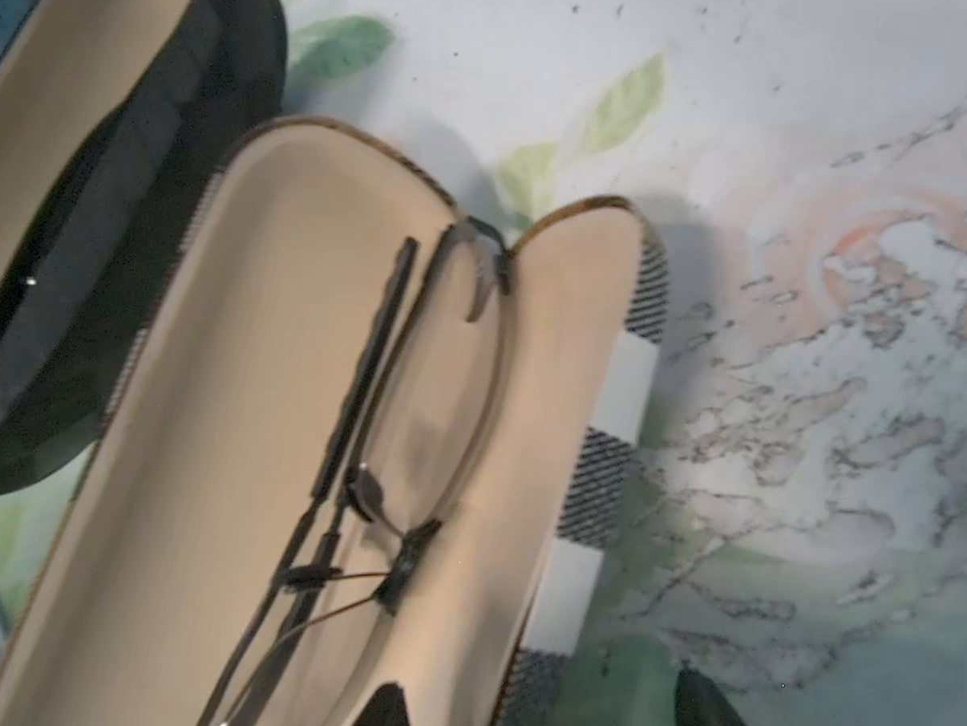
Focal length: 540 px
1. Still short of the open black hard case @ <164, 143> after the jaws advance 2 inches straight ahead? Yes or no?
yes
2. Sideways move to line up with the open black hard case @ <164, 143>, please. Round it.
Close to 4 inches to the left.
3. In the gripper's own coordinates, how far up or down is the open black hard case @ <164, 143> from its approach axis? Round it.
Should be 3 inches up.
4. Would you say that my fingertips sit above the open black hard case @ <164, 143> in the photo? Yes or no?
No.
